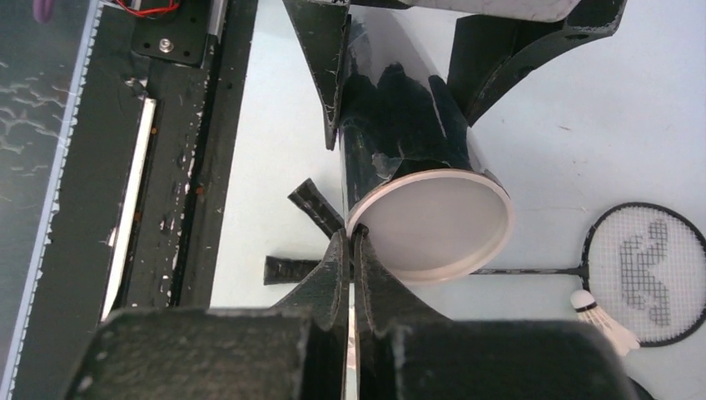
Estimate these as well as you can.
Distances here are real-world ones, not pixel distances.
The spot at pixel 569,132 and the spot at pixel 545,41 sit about 436 mm from each other.
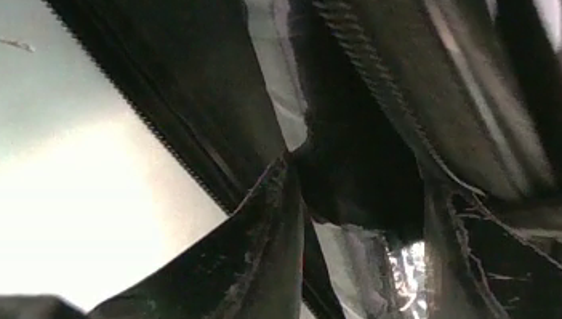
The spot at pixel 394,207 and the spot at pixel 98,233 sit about 73 mm from each other.
